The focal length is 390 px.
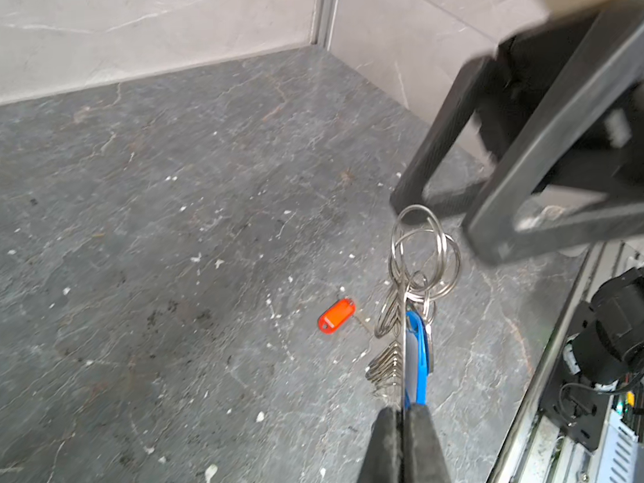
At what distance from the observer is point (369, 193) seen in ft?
1.966

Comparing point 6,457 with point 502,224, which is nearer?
point 502,224

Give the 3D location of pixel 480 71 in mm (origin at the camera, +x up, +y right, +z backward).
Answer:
(67, 67, -149)

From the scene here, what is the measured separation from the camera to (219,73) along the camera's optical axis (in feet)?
2.395

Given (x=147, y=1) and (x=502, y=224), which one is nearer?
(x=502, y=224)

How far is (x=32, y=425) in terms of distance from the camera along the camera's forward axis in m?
0.367

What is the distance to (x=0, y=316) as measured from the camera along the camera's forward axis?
0.417 metres

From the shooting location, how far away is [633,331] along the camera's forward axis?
0.349m

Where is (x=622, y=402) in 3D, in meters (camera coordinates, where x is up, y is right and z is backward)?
(-0.190, 0.375, -0.434)

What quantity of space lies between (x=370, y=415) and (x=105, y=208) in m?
0.367

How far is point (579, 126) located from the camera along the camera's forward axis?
0.093m

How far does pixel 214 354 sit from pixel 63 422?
0.371 ft

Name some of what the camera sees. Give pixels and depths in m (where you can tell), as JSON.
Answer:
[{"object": "dark stone floor", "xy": [90, 302], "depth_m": 0.434}, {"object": "blue-tagged key", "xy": [418, 357], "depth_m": 0.110}, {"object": "silver split-ring-and-chain keyring", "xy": [424, 247]}]

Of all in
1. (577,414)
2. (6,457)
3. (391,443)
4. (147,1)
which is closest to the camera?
(391,443)

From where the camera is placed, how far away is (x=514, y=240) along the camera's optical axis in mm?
104

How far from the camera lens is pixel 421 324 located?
0.393ft

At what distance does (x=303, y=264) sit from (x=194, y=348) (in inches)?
5.65

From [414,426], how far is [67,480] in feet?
1.150
